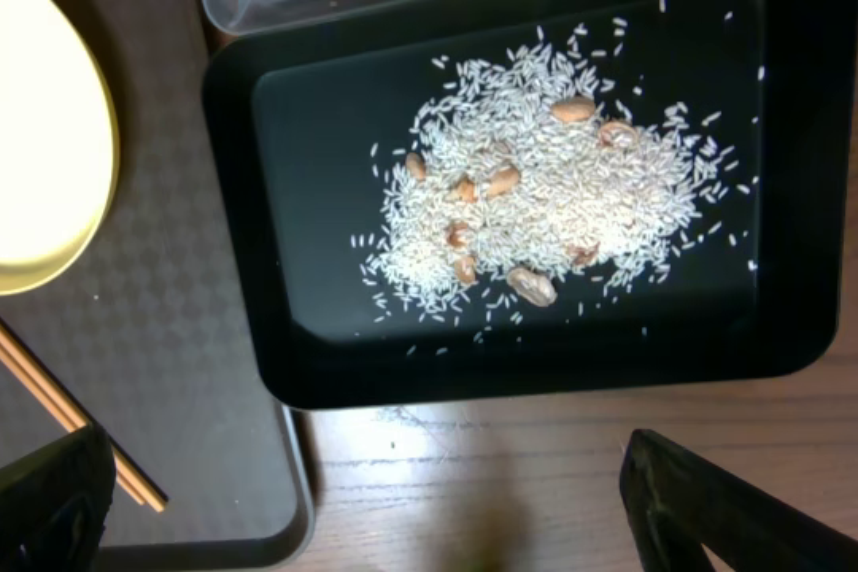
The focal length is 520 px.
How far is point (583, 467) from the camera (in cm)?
30.5
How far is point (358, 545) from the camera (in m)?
0.342
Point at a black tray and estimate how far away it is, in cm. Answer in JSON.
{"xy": [318, 89], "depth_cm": 26.8}
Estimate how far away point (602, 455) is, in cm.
30.1
